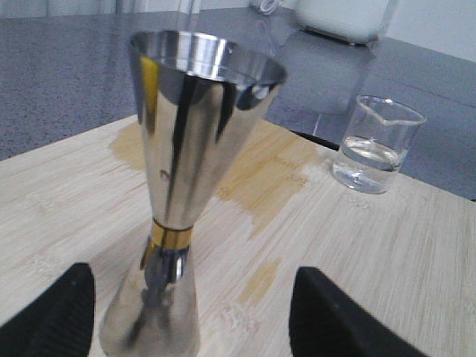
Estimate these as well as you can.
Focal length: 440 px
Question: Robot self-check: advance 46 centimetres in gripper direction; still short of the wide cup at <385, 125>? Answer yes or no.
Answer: No.

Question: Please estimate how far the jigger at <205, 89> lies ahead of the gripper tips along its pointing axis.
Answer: 1.5 centimetres.

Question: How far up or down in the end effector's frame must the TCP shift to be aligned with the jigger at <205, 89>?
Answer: 5.1 centimetres up.

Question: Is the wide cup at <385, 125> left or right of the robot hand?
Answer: Right.

